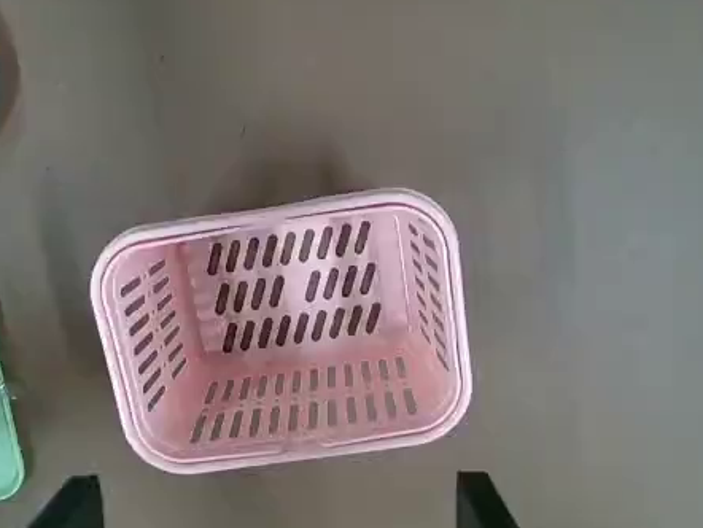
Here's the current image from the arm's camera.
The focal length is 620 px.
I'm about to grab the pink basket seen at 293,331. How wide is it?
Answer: 27.4 cm
